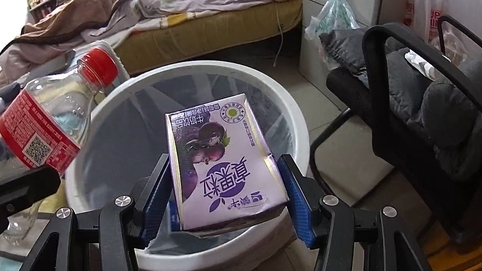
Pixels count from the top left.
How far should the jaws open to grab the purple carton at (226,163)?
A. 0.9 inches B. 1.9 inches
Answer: B.
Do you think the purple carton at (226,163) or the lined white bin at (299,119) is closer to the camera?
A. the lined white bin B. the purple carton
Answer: B.
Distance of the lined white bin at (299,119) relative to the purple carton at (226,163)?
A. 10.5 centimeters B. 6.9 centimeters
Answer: A.
